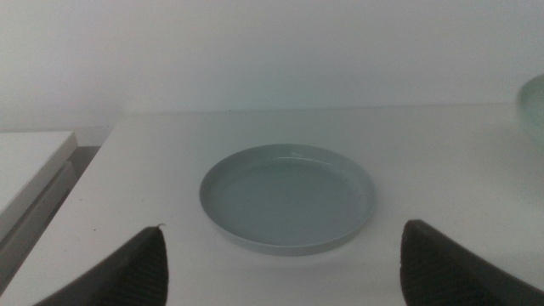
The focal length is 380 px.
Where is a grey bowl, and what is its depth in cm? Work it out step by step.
Location: (287, 192)
Edges: (201, 200), (373, 200)
Span in pixels = 373 - 201 = 172 px
True span ≈ 18.0 cm
Distance = focal length * true span / span in pixels = 380 * 18.0 / 172 = 39.8 cm
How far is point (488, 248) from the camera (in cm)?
35.0
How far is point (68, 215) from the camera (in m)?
0.401
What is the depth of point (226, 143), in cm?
53.7
